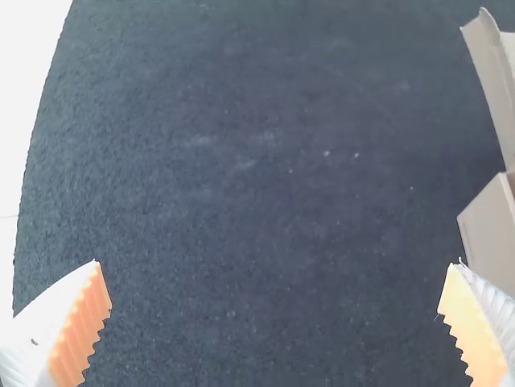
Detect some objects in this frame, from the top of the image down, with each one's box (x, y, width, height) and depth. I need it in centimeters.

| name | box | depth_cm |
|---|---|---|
| cardboard box | [461, 8, 54, 162] | 24.9 |
| cardboard box | [458, 172, 57, 126] | 30.8 |

